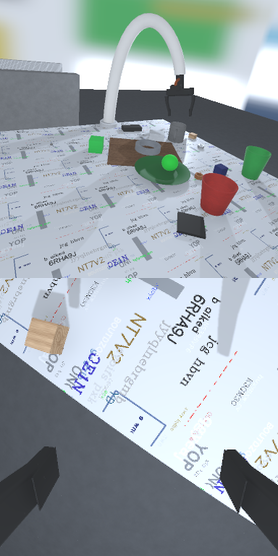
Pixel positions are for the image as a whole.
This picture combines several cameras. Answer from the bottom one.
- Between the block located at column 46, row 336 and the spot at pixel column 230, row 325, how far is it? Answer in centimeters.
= 16.1
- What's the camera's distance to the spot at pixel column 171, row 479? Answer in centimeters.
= 94.3
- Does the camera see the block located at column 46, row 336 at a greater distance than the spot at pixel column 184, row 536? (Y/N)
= N
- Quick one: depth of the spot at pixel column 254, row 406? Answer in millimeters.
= 195
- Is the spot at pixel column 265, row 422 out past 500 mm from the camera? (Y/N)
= N
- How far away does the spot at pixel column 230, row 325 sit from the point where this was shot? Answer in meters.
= 0.186
